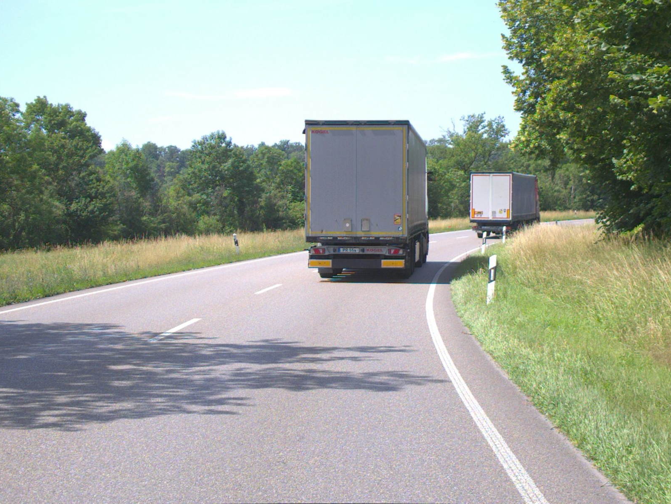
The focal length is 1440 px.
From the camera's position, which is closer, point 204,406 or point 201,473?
point 201,473

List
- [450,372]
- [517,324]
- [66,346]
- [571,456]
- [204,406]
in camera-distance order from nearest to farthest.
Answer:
[571,456] < [204,406] < [450,372] < [66,346] < [517,324]

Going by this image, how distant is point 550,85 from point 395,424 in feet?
72.6

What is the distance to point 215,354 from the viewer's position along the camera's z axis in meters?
16.6

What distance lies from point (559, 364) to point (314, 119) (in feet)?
70.1

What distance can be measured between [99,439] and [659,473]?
13.7 feet

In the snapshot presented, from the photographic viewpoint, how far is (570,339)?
17.4 m

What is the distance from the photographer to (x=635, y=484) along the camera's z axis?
26.8 feet

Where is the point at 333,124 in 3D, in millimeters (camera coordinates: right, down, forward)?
(-54, -3027, 34418)

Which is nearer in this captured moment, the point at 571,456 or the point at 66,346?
the point at 571,456

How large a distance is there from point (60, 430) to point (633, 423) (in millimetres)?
4121

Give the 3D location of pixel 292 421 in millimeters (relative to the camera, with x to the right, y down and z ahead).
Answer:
(-334, 1303, 11182)

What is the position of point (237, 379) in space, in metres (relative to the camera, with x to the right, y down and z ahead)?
(-0.95, 1.22, 13.95)

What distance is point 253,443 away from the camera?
9.93 metres

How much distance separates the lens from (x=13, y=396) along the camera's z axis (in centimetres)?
1250

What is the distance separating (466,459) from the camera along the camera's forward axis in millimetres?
9462

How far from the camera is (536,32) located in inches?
1263

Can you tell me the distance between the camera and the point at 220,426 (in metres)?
10.8

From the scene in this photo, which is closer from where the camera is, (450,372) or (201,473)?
(201,473)

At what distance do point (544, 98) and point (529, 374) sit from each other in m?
18.7

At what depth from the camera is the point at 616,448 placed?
9.23 meters

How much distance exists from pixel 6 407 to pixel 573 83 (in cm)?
2163

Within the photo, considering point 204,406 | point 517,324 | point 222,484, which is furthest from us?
point 517,324
